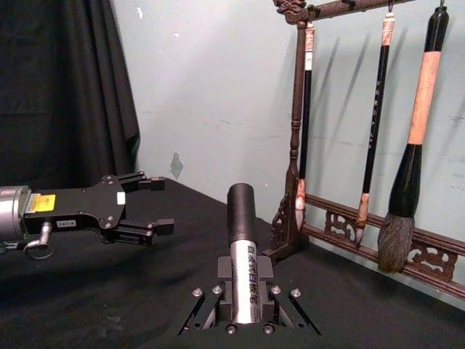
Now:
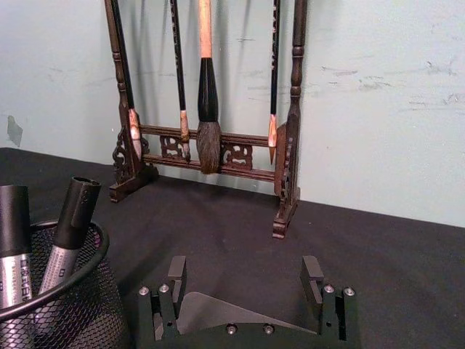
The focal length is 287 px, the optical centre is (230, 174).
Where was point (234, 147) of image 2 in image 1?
[428, 249]
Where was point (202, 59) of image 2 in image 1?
[409, 145]
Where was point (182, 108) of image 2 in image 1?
[365, 191]
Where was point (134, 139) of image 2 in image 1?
[298, 210]
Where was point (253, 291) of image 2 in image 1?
out of view
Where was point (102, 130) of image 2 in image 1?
[255, 182]
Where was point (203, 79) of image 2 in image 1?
[404, 168]
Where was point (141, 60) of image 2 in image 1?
[313, 124]
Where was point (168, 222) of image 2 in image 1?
[328, 316]
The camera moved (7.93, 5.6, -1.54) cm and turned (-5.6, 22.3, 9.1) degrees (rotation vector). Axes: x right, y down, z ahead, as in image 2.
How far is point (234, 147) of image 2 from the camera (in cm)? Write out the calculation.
Same point in image 1: (428, 249)
Lens distortion: small
With the camera's turn undone = (428, 249) rotated by (5.6, -22.3, -9.1) degrees = (297, 191)
Parallax in x = 297 - 234 = 63 px
Pixels from centre = 297 - 230 = 67 px
Depth = (focal length × move right - pixels from centre × move ahead) / parallax = (287 × 7.93 - 67 × (-1.54)) / 63 = (2275.91 - (-103.18)) / 63 = 2379.09 / 63 = 37.8 cm
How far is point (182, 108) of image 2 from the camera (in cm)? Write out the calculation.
Same point in image 1: (365, 191)
Lens distortion: small
With the camera's turn undone = (365, 191) rotated by (5.6, -22.3, -9.1) degrees = (244, 151)
Parallax in x = 244 - 182 = 62 px
Pixels from centre = 244 - 230 = 14 px
Depth = (focal length × move right - pixels from centre × move ahead) / parallax = (287 × 7.93 - 14 × (-1.54)) / 62 = (2275.91 - (-21.56)) / 62 = 2297.47 / 62 = 37.1 cm
